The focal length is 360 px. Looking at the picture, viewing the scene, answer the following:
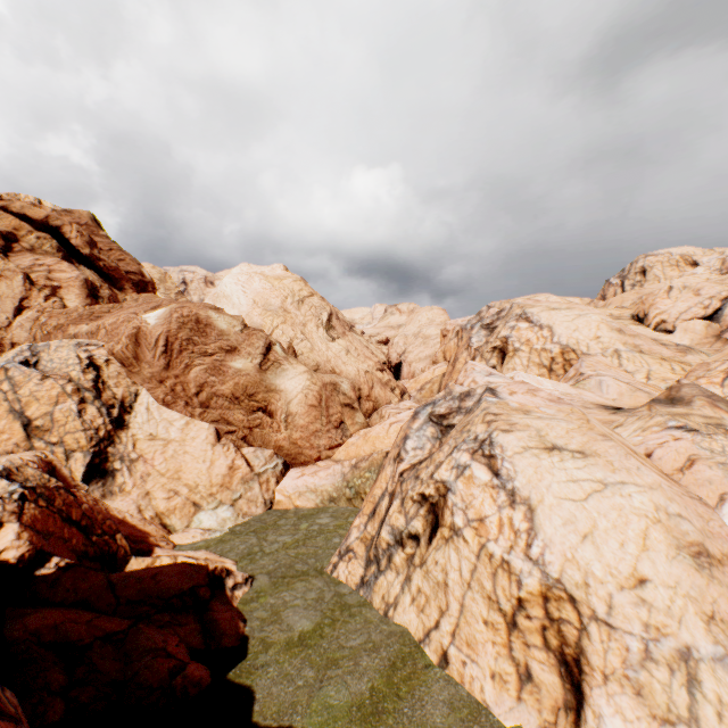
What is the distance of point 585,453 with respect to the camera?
32.8 feet

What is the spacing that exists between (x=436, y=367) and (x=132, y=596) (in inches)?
1992

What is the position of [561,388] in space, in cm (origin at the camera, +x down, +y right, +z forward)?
(154, 1244, 2294)

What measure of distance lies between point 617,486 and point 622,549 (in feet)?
5.22

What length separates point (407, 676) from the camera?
9.06 meters

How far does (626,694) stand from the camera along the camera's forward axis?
6980 millimetres

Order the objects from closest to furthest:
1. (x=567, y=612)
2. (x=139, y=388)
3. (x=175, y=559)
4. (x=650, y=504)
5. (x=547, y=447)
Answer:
(x=567, y=612) < (x=650, y=504) < (x=547, y=447) < (x=175, y=559) < (x=139, y=388)

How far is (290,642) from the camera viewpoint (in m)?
10.5

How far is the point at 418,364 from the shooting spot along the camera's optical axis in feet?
212

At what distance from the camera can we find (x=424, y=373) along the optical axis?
58312 millimetres

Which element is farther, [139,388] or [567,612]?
[139,388]

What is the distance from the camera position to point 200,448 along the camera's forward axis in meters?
23.1

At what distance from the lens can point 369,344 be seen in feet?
142

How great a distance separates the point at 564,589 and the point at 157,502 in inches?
789

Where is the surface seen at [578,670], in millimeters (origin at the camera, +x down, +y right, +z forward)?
(6379, 4462, 7574)

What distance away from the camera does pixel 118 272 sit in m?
40.1

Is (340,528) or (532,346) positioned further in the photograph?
(532,346)

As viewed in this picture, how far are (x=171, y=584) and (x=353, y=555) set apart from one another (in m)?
6.22

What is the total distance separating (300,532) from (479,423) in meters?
12.0

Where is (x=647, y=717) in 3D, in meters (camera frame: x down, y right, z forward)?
(6.47, 5.20, 6.67)

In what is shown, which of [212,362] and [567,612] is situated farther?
[212,362]

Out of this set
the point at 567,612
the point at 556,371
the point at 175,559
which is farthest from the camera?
the point at 556,371

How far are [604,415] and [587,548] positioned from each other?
36.3 feet
